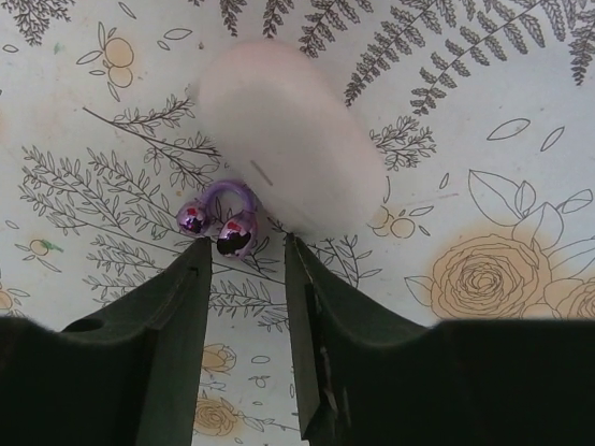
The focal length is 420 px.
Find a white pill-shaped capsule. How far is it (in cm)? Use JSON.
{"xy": [276, 120], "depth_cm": 13.0}
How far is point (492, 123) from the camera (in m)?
0.131
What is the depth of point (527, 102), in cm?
12.7
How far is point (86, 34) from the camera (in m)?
0.142
